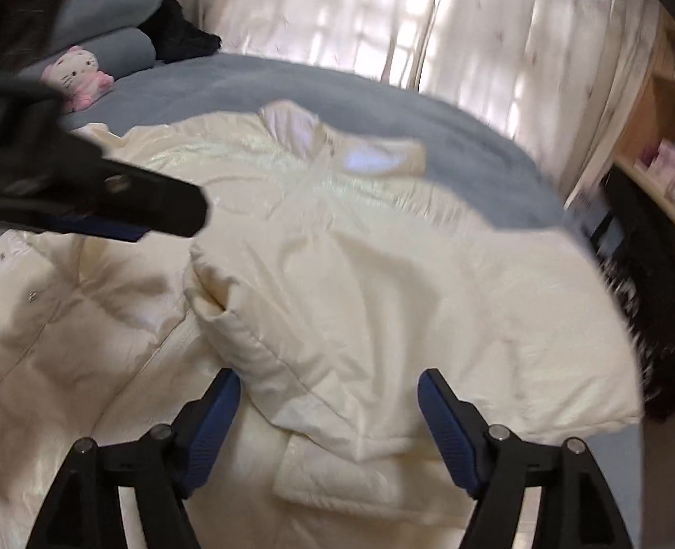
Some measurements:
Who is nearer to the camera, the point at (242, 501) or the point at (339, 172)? point at (242, 501)
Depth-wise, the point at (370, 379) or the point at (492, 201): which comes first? point at (370, 379)
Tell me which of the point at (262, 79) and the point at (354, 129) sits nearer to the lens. point at (354, 129)
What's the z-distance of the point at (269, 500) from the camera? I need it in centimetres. 10.0
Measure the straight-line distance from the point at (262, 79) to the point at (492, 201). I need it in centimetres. 66.0
